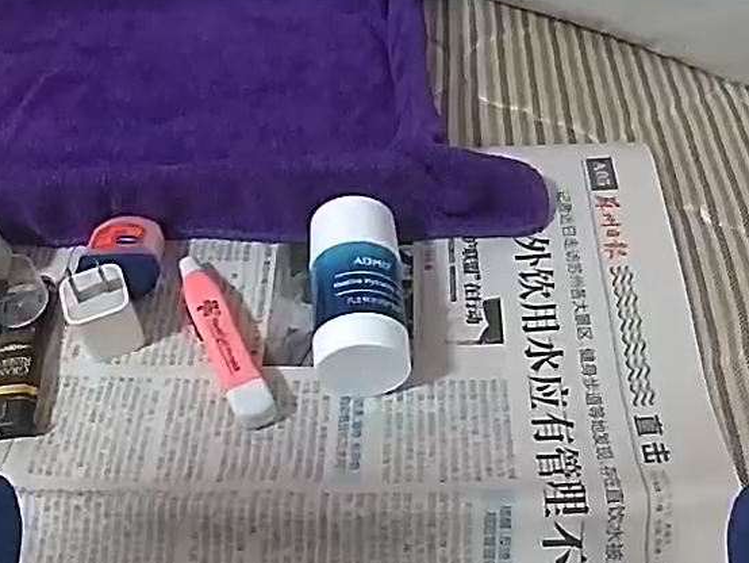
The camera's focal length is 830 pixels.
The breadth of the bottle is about 4 cm.
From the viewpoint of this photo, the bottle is 30 cm away.
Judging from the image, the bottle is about 8 cm long.
